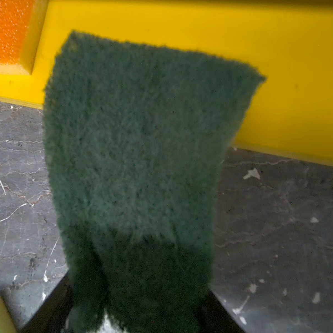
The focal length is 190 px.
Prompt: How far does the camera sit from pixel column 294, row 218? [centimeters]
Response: Approximately 14.7 centimeters.

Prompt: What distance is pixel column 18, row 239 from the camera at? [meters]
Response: Approximately 0.142 meters.

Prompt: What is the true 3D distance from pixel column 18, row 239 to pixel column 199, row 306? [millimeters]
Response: Approximately 155 millimeters.

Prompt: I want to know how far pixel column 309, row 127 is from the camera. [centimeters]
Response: Approximately 14.6 centimeters.

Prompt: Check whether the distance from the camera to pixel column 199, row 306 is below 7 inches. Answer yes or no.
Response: Yes.

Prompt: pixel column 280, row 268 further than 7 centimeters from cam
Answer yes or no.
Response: Yes.

